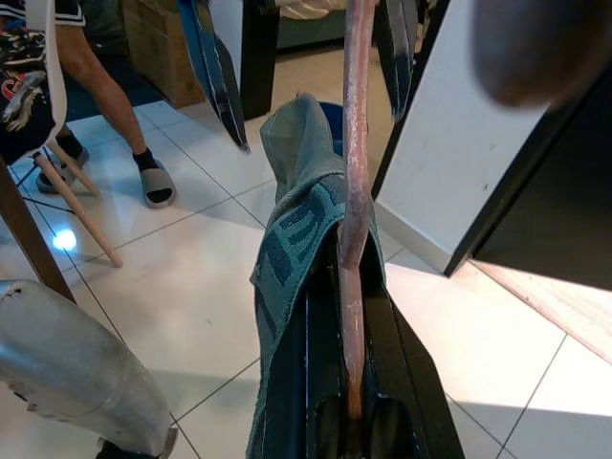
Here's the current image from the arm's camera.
[request] depth of the point at column 52, row 314
[reply] Estimated at 36.0cm.
[request] What depth does the camera see the point at column 101, row 260 at?
[reply] Somewhere near 117.3cm.
[request] How far is the point at column 101, row 294 beyond the point at column 39, row 390 as seen from the camera?
[reply] Estimated 71.9cm.
[request] Which is farther from the spot the photo was taken from, the point at column 375, row 316 or the point at column 61, row 390?
[reply] The point at column 61, row 390 is farther.
